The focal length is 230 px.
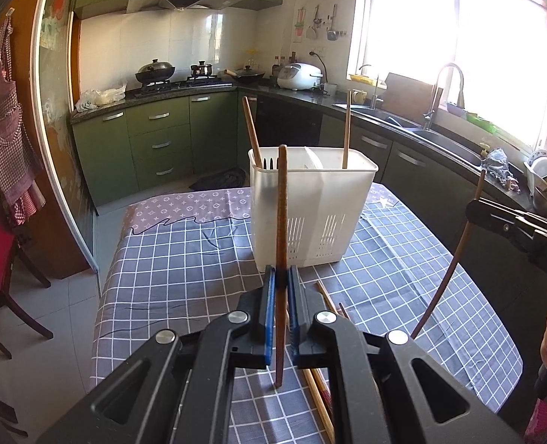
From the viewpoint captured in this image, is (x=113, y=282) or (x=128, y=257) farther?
(x=128, y=257)

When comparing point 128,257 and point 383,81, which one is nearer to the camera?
point 128,257

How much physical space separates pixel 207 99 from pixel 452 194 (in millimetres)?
1648

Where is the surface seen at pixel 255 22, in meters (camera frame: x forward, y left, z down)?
(1.711, 0.203, -2.059)

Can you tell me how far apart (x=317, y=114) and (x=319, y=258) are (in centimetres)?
98.5

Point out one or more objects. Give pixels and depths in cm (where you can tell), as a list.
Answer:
- brown chopstick (281,211)
- white utensil holder (312,215): 26.6 cm
- checked worktop (177,263): 32.0 cm

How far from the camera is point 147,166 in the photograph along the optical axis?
1526 millimetres

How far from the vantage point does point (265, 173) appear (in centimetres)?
21.8

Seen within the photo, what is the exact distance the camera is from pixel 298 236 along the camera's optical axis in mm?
284

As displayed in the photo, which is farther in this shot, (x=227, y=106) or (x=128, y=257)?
(x=227, y=106)

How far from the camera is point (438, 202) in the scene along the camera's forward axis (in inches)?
28.45

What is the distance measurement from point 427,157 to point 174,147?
163.2 centimetres

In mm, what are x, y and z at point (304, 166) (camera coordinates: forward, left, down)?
(287, -39, -70)

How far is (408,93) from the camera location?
1.068 meters

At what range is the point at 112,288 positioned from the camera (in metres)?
0.268

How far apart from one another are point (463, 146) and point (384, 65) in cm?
80.0

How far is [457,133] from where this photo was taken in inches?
37.03

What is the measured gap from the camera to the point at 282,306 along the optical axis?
125 millimetres
